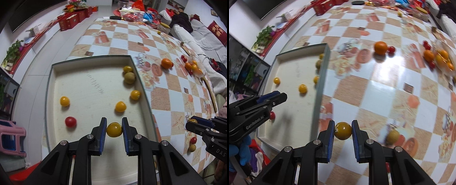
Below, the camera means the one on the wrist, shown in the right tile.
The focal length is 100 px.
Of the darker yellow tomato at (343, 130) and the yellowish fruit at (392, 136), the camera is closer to the darker yellow tomato.
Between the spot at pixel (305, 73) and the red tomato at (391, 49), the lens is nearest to the red tomato at (391, 49).
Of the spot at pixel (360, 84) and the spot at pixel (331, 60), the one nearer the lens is the spot at pixel (360, 84).
